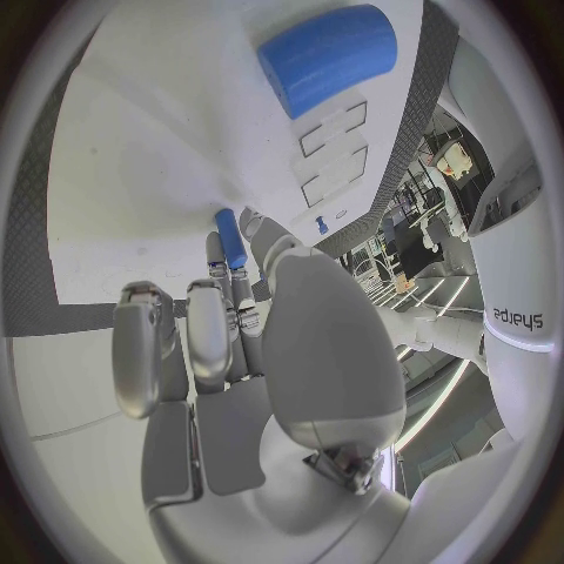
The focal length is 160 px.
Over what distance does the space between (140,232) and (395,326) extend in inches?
20.05

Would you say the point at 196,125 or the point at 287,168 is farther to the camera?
the point at 287,168

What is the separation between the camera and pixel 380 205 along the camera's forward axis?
31.2cm

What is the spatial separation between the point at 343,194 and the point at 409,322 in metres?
0.373

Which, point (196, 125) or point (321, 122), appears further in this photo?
point (321, 122)

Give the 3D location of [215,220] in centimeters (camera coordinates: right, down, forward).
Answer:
(-5.7, -4.6, 13.9)

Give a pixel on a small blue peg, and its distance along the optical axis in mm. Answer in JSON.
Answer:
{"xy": [230, 236], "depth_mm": 123}

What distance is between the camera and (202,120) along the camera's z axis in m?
0.064

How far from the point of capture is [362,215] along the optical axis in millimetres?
321

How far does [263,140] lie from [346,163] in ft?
0.312

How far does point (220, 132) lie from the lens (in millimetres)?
74

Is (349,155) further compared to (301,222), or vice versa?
(301,222)

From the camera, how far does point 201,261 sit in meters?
0.188

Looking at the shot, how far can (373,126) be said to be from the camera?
0.104m

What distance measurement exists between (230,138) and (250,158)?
0.071 feet

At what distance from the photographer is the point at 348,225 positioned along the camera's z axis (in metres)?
0.337

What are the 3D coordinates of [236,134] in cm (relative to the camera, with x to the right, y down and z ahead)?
(-2.5, -7.3, 8.0)

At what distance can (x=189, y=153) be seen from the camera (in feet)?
0.247
